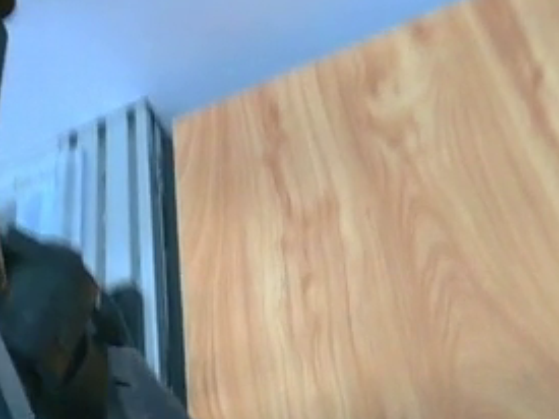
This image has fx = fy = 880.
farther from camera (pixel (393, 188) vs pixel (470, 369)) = pixel (393, 188)
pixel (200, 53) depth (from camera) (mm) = 748
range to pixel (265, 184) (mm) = 652
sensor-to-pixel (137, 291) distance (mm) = 623
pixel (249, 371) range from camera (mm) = 544
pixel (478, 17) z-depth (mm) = 683
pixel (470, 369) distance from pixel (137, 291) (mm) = 238
